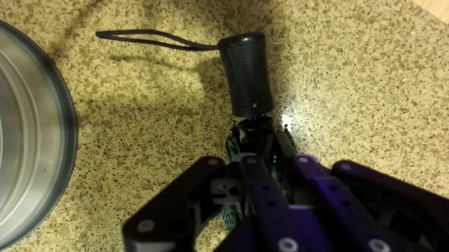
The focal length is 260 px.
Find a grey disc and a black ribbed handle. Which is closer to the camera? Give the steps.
Grey disc: at (38, 120), depth ≈ 24.1 cm
Black ribbed handle: at (242, 48), depth ≈ 15.5 cm
Depths: 15.5 < 24.1
Closer to the camera: black ribbed handle
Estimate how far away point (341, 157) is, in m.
0.280
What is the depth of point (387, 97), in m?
0.281
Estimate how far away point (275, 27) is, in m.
0.278
